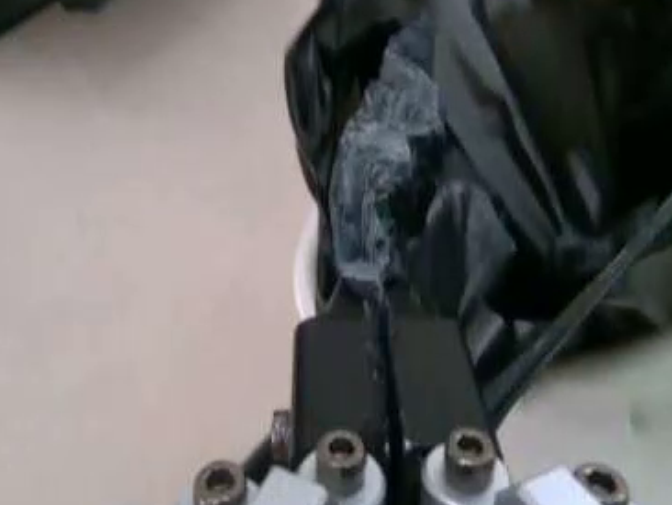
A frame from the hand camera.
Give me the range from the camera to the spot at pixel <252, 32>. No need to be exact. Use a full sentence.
Relative to the camera, the spot at pixel <252, 32> sits at a depth of 53 cm.
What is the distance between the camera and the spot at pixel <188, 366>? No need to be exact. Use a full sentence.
The image puts the spot at pixel <188, 366> at a depth of 53 cm.
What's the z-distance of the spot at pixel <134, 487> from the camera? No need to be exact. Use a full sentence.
From the viewpoint of this photo, the spot at pixel <134, 487> is 51 cm away.
